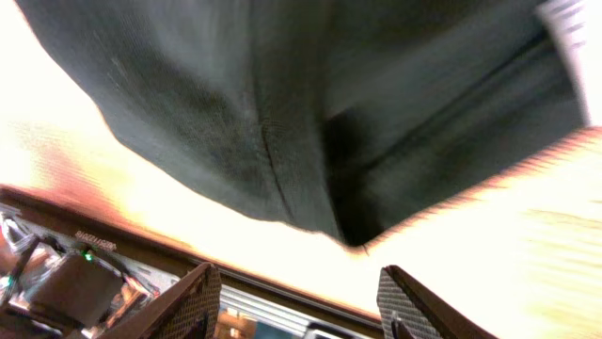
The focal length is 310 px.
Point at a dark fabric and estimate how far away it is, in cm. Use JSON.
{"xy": [326, 111], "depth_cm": 14.5}
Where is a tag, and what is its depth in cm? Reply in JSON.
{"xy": [571, 18], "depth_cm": 9.5}
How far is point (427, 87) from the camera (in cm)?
12.4
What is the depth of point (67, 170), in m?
0.27
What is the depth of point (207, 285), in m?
0.09
